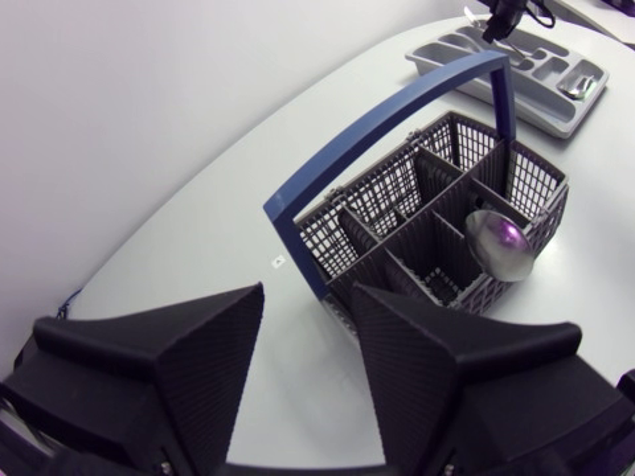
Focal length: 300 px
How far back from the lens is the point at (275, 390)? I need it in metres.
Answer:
0.306m
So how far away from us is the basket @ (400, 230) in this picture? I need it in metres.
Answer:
0.226m
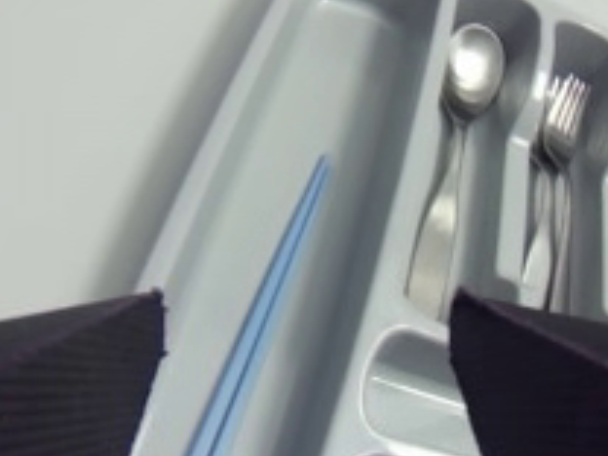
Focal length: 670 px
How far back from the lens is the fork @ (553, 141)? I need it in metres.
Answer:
0.378m
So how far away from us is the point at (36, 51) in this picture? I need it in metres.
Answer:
0.330m
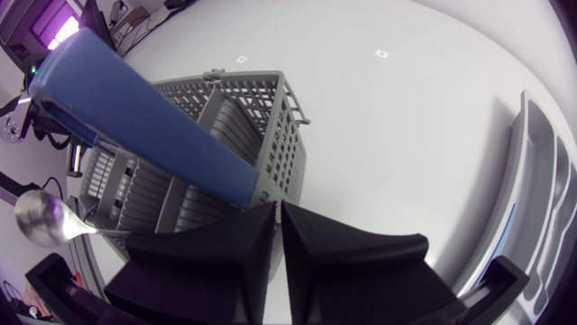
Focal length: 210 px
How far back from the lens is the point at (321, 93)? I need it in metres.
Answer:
0.254m
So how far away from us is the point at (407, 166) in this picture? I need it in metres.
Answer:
0.184m
